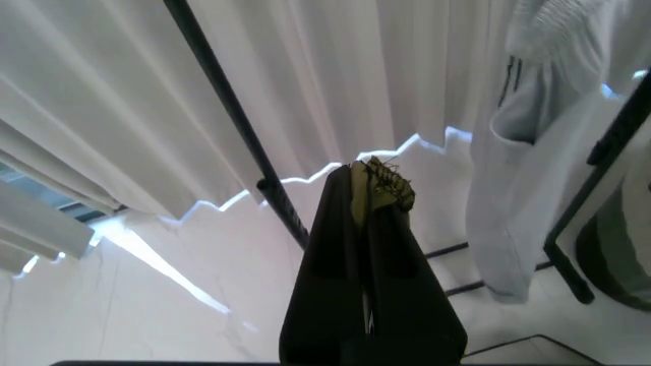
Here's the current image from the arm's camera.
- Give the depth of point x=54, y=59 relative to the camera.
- 0.905m
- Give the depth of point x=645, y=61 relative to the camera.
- 1.321m
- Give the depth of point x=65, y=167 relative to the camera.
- 1.267m
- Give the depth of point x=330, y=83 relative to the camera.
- 1.141m
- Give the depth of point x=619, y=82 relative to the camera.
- 1.372m
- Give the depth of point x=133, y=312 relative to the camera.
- 1.291m
